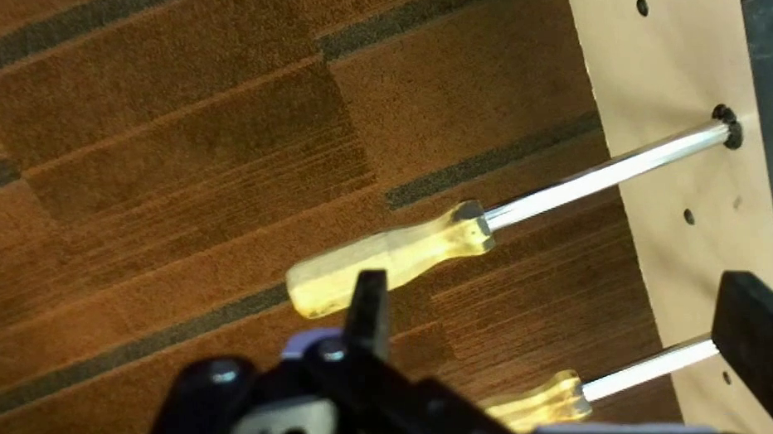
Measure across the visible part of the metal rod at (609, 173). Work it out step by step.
Real size ≈ 16.3 cm
Edges: (486, 221), (729, 127)
Size in pixels = √((729 − 486)² + (221 − 127)²) = 261 px
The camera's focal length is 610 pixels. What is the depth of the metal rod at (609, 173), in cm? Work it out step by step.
Depth = focal length × real size / size in pixels = 610 × 16.3 / 261 = 38.1 cm
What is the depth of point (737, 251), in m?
0.427
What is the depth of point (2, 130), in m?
1.108
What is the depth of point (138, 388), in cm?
133.8
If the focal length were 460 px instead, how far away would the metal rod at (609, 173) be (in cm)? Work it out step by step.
Depth = focal length × real size / size in pixels = 460 × 16.3 / 261 = 28.7 cm
